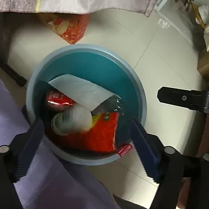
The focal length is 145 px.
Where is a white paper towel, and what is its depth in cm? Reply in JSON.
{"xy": [82, 92], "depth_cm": 28.2}
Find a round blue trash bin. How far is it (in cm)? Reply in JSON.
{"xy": [89, 49], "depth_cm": 29.7}
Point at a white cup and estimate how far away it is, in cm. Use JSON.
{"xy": [73, 119], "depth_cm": 26.4}
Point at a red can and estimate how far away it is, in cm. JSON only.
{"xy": [56, 100], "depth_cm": 31.4}
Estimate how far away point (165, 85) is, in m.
0.877
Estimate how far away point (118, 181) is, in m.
0.595
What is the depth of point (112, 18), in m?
1.004
